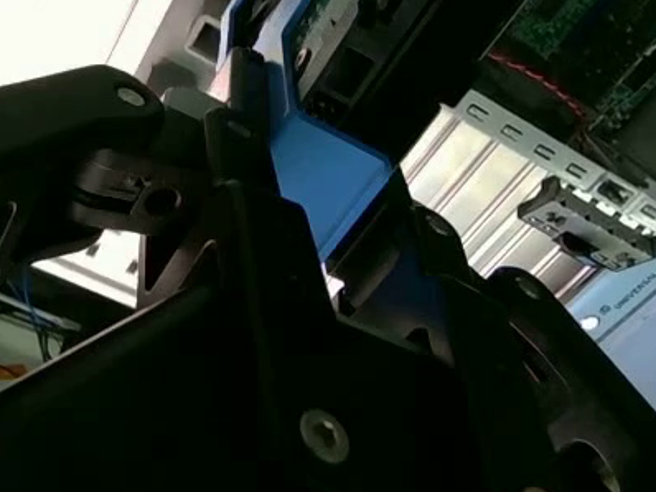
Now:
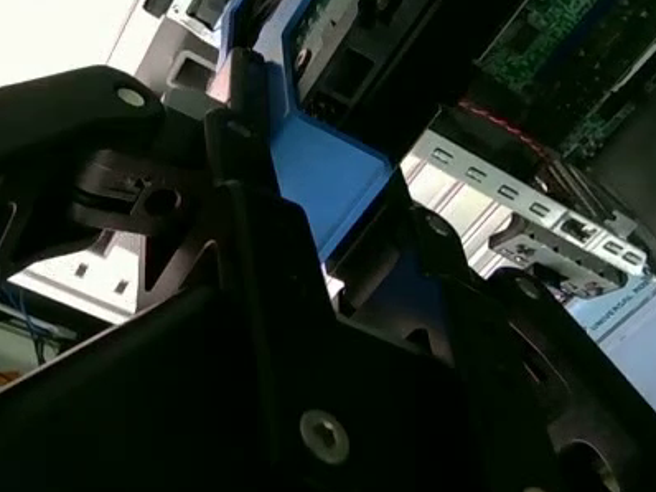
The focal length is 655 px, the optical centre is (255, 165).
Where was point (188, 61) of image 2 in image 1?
[207, 27]
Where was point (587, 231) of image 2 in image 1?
[624, 195]
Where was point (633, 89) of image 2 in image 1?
out of view
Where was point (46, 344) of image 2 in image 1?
[51, 336]
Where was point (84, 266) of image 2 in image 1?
[96, 246]
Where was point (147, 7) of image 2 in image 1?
out of view
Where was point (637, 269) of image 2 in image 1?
out of view
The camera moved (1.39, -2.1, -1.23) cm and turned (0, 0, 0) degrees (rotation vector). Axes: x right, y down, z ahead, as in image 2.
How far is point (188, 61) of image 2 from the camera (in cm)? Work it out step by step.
In image 1: (207, 27)
Lens distortion: small
Without the rotation = (207, 27) rotated by (0, 0, 0) degrees = (207, 27)
Parallax in y = 27 − 61 = -34 px
Pixels from centre = 27 − 165 = -138 px
Depth = (focal length × move down − pixels from centre × move ahead) / parallax = (655 × (-2.1) − (-138) × (-1.23)) / (-34) = (-1375.5 − 169.74) / (-34) = -1545.24 / (-34) = 45.4 cm
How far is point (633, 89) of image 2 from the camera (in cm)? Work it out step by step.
In image 1: out of view, so can't triangulate
Depth by eye ≈ 47.5 cm
